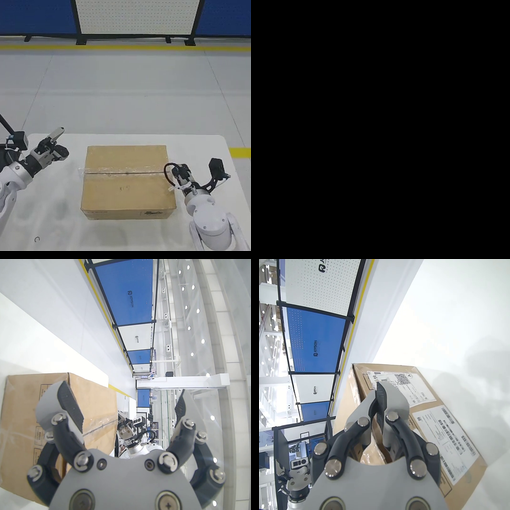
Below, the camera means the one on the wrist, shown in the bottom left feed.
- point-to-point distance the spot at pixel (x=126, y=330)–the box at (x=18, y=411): 3.28 m
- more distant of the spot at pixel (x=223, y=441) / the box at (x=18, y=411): the spot at pixel (x=223, y=441)
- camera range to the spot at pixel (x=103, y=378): 0.79 m
